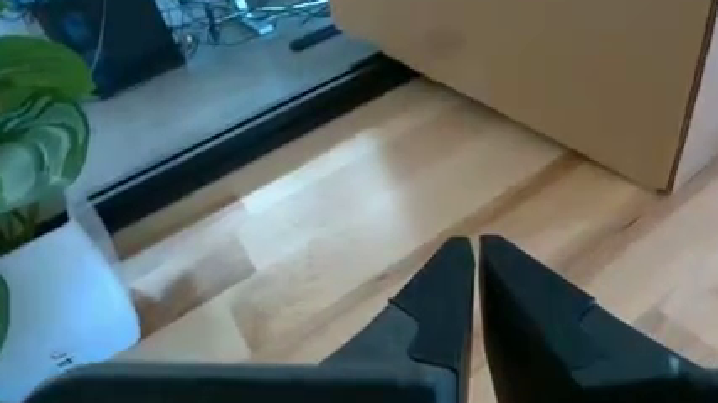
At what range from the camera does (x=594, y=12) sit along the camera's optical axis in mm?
191

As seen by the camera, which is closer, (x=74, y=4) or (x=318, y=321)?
(x=318, y=321)

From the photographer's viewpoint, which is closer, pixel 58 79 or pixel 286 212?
pixel 58 79

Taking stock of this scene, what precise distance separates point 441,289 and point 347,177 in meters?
0.207

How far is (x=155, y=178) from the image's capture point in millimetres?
298

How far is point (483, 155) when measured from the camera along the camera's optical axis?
270mm

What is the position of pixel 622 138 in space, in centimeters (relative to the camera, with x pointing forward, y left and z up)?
(21.3, -10.9, 2.6)

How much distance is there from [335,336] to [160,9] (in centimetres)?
294.7

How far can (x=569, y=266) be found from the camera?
19.8 cm

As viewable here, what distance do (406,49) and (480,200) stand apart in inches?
4.72

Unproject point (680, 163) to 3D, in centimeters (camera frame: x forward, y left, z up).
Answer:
(19.8, -12.4, 1.4)

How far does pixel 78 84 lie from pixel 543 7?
0.594 ft

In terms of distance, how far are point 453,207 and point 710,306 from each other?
0.361ft

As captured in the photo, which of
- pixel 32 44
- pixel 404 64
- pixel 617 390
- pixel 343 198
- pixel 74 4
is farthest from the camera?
pixel 74 4

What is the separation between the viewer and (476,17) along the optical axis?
0.815 feet

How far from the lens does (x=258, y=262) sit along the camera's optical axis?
25.4 centimetres

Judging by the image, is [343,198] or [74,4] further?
[74,4]

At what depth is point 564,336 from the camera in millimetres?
67

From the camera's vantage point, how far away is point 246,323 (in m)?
0.227

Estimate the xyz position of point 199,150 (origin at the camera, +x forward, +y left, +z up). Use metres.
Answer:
(0.310, 0.087, 0.029)

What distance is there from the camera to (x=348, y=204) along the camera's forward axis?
269mm

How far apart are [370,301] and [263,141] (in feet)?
0.472

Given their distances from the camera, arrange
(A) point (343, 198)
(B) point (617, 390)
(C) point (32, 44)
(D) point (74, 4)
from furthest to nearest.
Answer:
(D) point (74, 4) > (A) point (343, 198) > (C) point (32, 44) > (B) point (617, 390)
